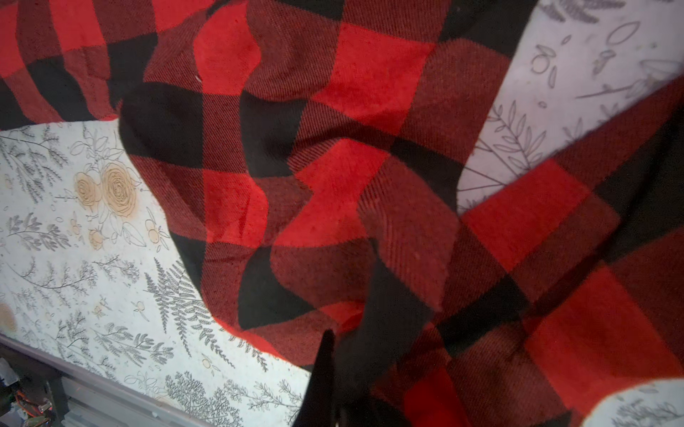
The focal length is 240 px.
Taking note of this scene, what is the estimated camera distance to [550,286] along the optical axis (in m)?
0.099

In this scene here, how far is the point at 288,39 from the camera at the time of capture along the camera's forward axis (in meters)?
0.105

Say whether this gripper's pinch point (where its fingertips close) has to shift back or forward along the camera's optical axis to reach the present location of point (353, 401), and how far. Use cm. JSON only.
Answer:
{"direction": "back", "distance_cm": 3.3}

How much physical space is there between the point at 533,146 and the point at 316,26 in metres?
0.101

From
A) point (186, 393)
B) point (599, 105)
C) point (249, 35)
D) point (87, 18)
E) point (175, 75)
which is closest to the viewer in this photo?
point (599, 105)

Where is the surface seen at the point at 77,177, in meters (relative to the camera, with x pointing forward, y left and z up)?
(0.196, 0.213, 0.024)

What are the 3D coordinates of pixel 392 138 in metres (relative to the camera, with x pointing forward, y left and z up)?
(0.107, -0.024, 0.029)

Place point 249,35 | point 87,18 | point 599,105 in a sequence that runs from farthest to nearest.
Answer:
point 87,18, point 249,35, point 599,105

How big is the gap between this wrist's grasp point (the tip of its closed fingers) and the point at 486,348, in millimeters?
71

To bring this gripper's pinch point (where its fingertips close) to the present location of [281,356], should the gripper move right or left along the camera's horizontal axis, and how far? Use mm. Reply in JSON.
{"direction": "left", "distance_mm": 33}

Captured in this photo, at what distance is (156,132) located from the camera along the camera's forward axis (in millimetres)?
131

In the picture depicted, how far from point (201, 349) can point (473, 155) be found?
0.729 ft

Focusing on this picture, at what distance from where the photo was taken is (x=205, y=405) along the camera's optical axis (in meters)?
0.197

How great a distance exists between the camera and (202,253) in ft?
0.496

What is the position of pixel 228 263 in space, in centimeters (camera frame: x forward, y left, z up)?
(14.7, 6.7, -3.2)

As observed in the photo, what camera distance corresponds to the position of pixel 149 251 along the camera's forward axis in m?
0.184

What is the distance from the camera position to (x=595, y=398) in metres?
0.095

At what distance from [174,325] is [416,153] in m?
0.216

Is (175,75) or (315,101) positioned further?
(175,75)

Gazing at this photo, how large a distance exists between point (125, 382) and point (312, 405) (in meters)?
0.285

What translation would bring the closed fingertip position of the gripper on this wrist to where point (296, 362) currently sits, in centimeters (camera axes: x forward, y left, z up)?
(4.6, 2.4, -3.4)

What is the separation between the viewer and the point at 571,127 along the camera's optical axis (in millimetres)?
92

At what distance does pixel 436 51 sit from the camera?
0.097m

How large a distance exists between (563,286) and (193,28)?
0.206 m

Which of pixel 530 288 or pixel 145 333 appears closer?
pixel 530 288

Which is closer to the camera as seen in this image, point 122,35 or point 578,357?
point 578,357
